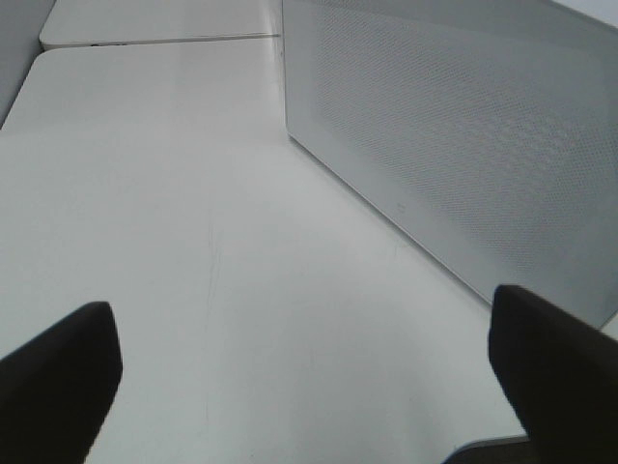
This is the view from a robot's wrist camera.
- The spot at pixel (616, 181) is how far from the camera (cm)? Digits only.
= 26.7
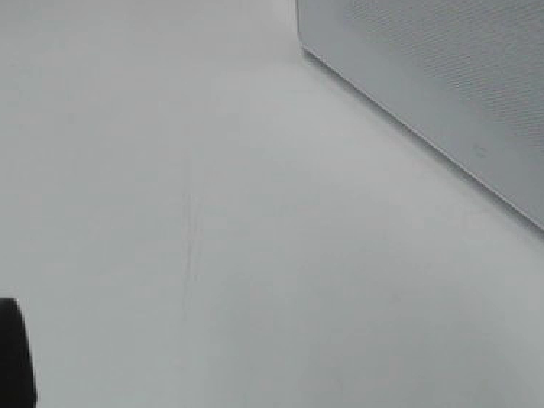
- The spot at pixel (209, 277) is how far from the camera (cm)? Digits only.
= 42.8
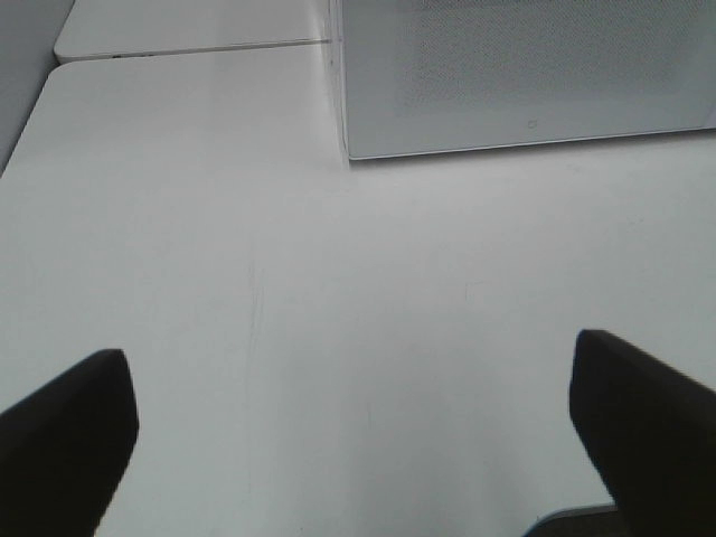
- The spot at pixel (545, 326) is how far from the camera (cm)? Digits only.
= 41.5
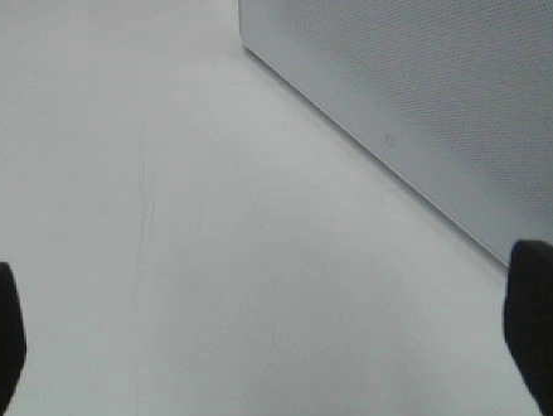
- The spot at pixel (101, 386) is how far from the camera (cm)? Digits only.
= 38.0
